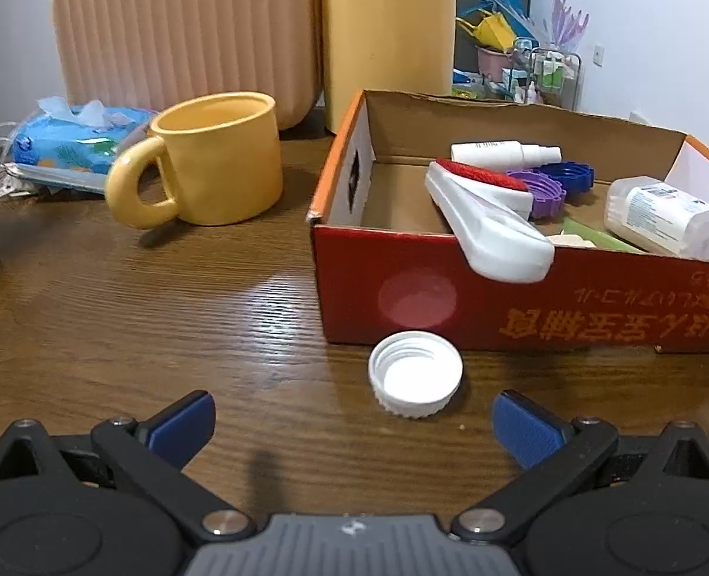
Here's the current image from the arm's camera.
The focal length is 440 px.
Answer this for the image: the yellow mug at (205, 168) closer to the camera than the white lint brush at (487, 224)?
(A) Yes
(B) No
(B)
Given the yellow thermos at (387, 12) and the surface at (153, 394), return the one closer to the camera.
(A) the surface at (153, 394)
(B) the yellow thermos at (387, 12)
(A)
Which lies at a shorter distance from the camera: the blue tissue pack at (76, 141) or the white cap at (415, 374)?
(A) the white cap
(B) the blue tissue pack
(A)
Estimate the distance from the camera to the pink ribbed case at (187, 24).
(A) 0.354 m
(B) 0.620 m
(C) 0.202 m
(D) 0.115 m
(A)
What's the difference between how far the surface at (78, 191) is and how far the red cardboard box at (563, 306) is from the camera?
(A) 0.190 m
(B) 0.122 m
(A)
What distance is the surface at (651, 94) from the camera at?
(A) 1.071 m
(B) 6.246 m
(C) 3.470 m
(D) 1.927 m
(A)
the depth at the surface at (48, 115)?
(A) 0.164 m
(B) 0.335 m
(B)
